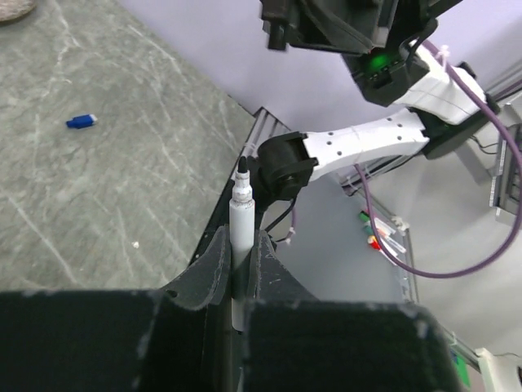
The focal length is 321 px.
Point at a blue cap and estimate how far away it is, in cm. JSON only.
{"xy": [80, 121], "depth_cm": 42.4}
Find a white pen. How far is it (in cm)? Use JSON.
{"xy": [241, 217], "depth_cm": 11.3}
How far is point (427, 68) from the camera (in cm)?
32.4
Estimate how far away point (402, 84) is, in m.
0.31
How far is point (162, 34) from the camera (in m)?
0.69
